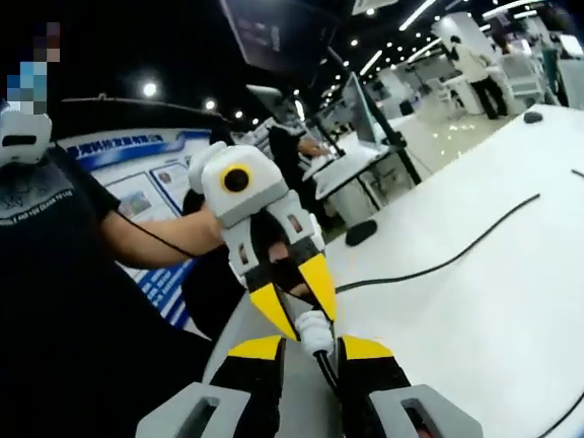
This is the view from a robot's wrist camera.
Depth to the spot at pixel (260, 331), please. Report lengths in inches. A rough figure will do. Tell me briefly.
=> From the viewpoint of this photo, the spot at pixel (260, 331) is 12 inches away.
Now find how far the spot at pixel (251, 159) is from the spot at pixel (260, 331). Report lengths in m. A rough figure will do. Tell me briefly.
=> Going straight from the spot at pixel (260, 331) to the spot at pixel (251, 159) covers 0.27 meters.
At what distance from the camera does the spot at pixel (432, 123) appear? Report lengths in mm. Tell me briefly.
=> The spot at pixel (432, 123) lies at roughly 3512 millimeters from the camera.
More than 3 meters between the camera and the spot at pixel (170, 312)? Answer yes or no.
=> No
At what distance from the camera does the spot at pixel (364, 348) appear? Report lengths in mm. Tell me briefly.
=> The camera sees the spot at pixel (364, 348) at a depth of 80 millimeters.
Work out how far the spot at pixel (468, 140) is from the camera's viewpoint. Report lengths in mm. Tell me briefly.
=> The range from the camera to the spot at pixel (468, 140) is 2066 millimeters.
